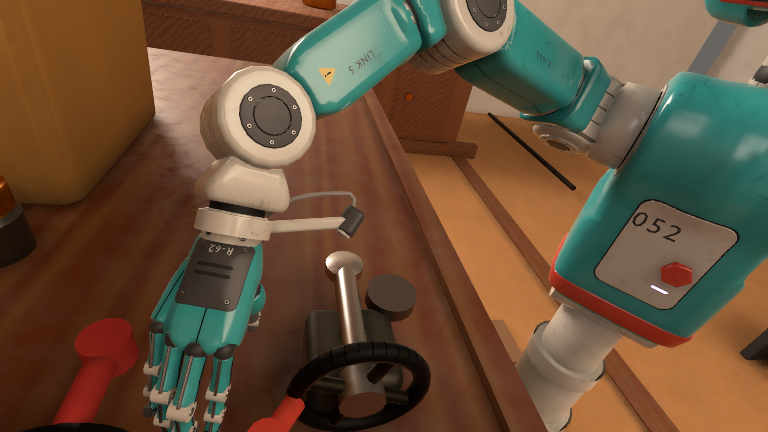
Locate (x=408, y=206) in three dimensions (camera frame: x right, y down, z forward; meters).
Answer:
(0.046, -0.018, 0.686)

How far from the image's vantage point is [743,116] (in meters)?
0.33

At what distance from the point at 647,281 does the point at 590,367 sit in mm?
206

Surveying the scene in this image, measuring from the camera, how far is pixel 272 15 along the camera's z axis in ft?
7.91

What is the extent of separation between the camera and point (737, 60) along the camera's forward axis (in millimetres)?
4780

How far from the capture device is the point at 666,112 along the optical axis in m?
0.36

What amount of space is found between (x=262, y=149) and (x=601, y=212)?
15.85 inches

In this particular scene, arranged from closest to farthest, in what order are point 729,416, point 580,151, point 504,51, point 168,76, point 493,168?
point 504,51 < point 580,151 < point 168,76 < point 729,416 < point 493,168

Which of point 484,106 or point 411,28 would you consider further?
point 484,106

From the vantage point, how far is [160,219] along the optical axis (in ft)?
1.75

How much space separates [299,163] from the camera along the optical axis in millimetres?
749

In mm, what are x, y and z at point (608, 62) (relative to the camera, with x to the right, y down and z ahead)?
(2768, -1893, 4551)

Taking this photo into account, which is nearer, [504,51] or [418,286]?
[504,51]

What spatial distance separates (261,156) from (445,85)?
9.723 ft

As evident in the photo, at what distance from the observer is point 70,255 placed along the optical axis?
451mm

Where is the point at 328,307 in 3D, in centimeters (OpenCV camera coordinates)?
(-6.9, 11.4, 45.8)

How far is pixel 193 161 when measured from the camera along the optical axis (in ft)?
2.23

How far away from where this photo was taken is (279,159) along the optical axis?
0.21m

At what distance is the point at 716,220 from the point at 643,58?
550.3 centimetres

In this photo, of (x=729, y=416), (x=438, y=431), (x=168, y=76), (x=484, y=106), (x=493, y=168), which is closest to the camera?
(x=438, y=431)

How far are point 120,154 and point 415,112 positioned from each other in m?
2.60

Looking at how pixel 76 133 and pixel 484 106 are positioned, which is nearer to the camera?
pixel 76 133

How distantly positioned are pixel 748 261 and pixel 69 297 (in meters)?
0.72
